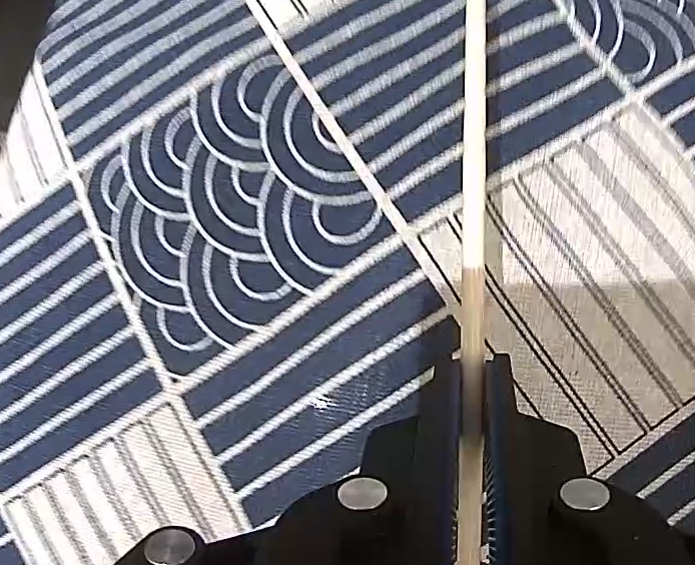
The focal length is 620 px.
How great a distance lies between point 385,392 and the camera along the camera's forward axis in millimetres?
148

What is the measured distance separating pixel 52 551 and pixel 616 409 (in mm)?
162

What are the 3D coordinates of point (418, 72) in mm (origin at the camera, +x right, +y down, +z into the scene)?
(18, -58, 163)

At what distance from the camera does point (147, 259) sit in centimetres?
16.6

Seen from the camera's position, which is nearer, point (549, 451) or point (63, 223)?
point (549, 451)

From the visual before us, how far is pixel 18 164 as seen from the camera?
0.181 metres

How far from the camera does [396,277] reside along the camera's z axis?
153 mm

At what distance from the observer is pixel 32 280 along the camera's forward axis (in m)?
0.172

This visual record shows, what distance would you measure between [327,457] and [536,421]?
6.6 cm

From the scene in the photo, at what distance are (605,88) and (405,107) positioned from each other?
5.6cm

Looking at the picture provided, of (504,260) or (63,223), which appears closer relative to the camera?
(504,260)

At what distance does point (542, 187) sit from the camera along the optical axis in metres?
0.151

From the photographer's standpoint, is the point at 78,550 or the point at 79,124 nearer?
the point at 78,550

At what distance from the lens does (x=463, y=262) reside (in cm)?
14.1

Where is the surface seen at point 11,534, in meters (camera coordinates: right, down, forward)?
(-0.106, 0.078, 0.159)

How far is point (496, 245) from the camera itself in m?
0.150

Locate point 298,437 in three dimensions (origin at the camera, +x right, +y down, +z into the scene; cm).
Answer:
(-1.3, 3.8, 15.0)

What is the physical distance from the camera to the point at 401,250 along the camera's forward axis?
0.505ft

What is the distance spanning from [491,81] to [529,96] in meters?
0.011

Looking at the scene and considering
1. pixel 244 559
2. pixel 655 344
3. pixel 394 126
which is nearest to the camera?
pixel 244 559

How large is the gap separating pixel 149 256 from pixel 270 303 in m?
0.038

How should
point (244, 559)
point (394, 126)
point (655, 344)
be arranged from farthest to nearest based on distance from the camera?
point (394, 126)
point (655, 344)
point (244, 559)

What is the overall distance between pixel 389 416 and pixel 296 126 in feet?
0.263
